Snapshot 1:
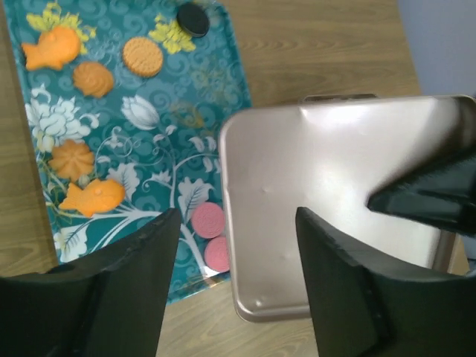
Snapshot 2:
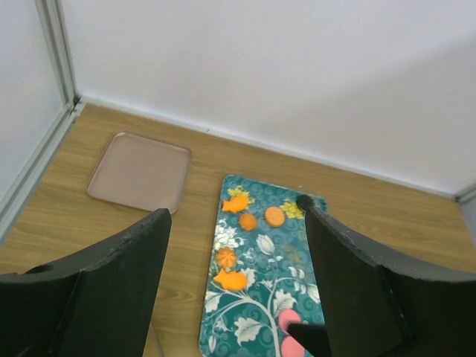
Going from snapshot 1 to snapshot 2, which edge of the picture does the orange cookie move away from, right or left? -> left
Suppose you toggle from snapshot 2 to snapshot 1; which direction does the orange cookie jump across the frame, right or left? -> left
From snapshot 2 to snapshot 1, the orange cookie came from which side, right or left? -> right
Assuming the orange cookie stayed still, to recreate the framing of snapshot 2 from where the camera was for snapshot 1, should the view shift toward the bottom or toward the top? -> toward the top
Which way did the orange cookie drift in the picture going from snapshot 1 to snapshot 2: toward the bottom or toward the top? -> toward the bottom
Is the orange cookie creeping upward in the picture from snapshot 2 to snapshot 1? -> yes
